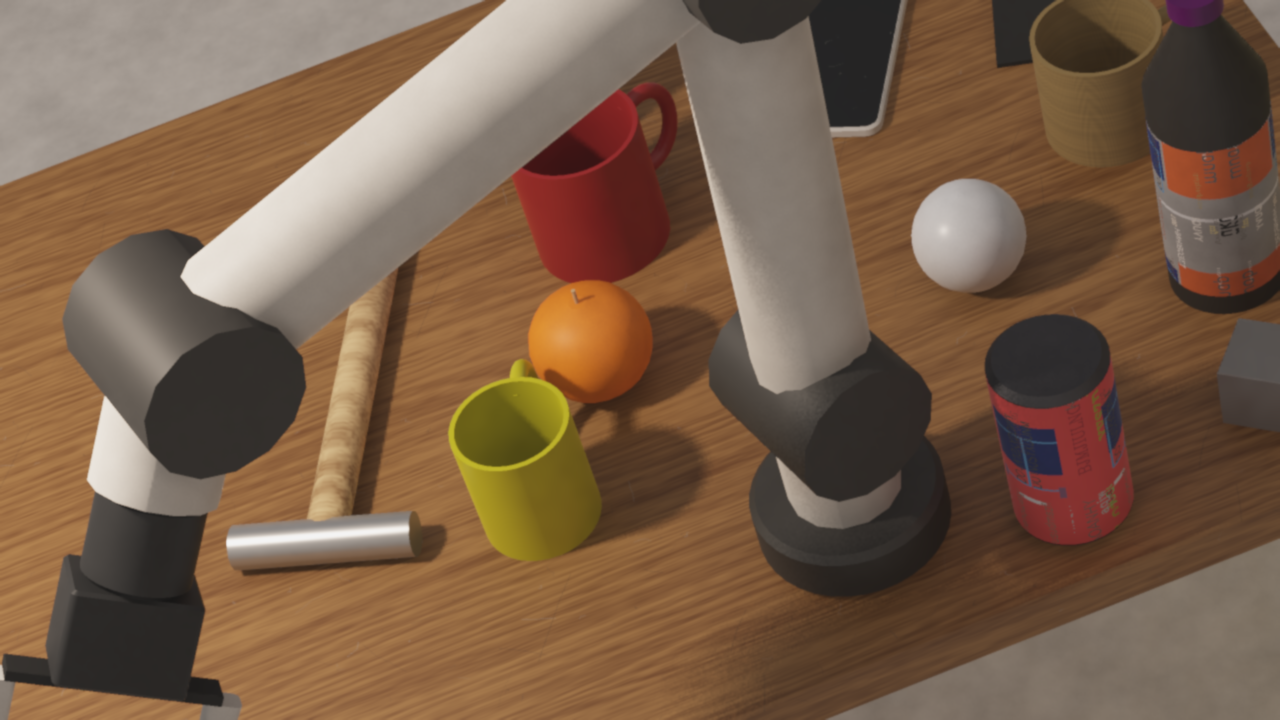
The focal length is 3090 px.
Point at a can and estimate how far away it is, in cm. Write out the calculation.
Position in the image: (1060, 428)
Edge pixels: (999, 440), (1121, 419)
Size in the image = √((1121 − 999)² + (440 − 419)²) = 124 px
Physical size ≈ 6.5 cm
Distance = focal length × physical size ÷ size in the image = 3090 × 6.5 ÷ 124 = 162.0 cm
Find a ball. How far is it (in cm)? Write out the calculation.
Position in the image: (968, 235)
Edge pixels: (912, 236), (1025, 236)
Size in the image = 1025 − 912 = 113 px
Physical size ≈ 6.5 cm
Distance = focal length × physical size ÷ size in the image = 3090 × 6.5 ÷ 113 = 177.7 cm
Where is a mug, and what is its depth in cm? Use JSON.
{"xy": [602, 200], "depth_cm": 185.3}
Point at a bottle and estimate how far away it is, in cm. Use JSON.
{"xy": [1213, 161], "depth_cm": 168.4}
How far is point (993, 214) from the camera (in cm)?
178.3
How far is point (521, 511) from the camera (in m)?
1.730
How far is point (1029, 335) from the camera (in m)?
1.628
